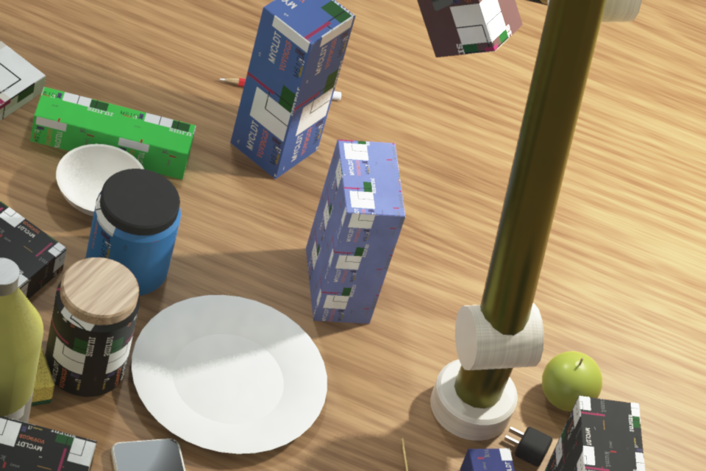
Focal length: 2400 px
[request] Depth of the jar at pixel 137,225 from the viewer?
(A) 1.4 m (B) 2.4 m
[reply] (B)
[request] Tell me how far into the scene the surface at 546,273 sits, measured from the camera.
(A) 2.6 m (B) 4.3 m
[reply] (A)
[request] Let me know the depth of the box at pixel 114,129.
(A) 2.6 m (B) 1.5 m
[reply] (A)
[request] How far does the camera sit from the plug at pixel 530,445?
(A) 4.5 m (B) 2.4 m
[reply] (B)
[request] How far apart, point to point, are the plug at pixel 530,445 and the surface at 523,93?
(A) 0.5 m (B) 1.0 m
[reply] (A)
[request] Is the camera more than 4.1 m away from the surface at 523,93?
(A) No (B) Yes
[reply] (A)
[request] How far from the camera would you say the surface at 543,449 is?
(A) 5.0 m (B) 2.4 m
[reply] (B)
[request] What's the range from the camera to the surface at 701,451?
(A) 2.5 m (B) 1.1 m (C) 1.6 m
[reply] (A)
